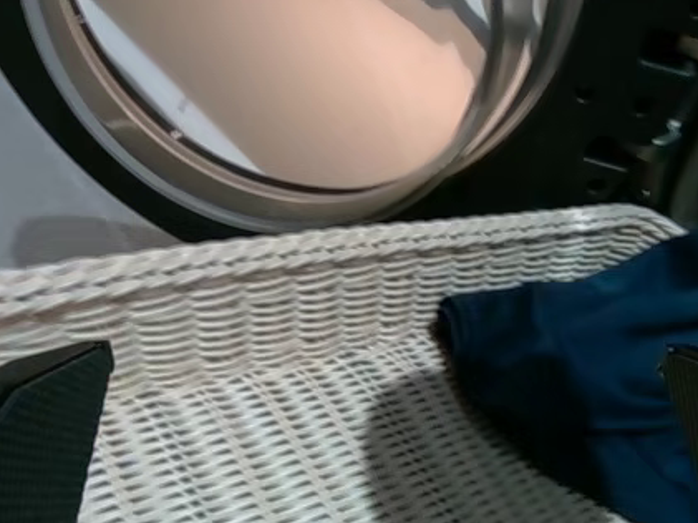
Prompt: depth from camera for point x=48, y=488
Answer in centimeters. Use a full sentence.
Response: The image puts point x=48, y=488 at a depth of 8.2 cm.

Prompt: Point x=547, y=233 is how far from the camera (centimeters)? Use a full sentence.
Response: From the viewpoint of this photo, point x=547, y=233 is 37.6 cm away.

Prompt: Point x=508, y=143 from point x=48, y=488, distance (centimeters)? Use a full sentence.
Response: The real-world distance between point x=508, y=143 and point x=48, y=488 is approximately 35.1 cm.

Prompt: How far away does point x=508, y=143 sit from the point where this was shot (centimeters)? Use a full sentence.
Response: Relative to the camera, point x=508, y=143 sits at a depth of 39.2 cm.

